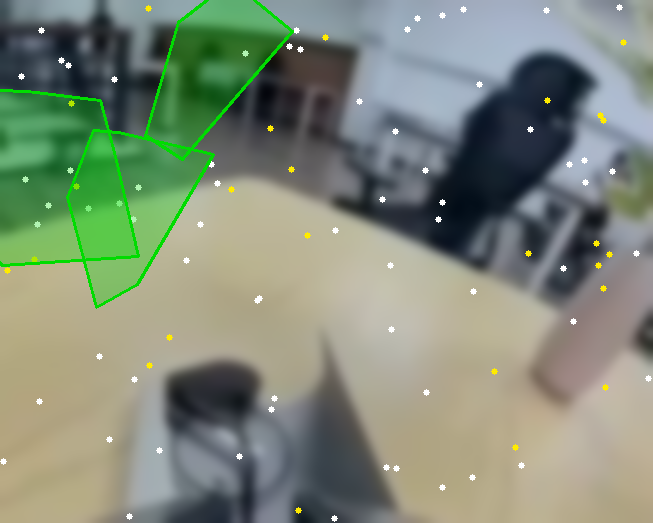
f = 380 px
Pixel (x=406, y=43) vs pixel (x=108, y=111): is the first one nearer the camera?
No.

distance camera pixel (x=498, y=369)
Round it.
0.3 meters.

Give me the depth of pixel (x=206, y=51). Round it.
5.6 meters.

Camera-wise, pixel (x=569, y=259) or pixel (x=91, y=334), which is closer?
Pixel (x=91, y=334).

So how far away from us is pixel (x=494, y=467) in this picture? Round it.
0.2 meters.

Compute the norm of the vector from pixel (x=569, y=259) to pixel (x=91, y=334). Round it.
3.5 meters.

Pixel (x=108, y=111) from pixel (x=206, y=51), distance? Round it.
3.6 meters.

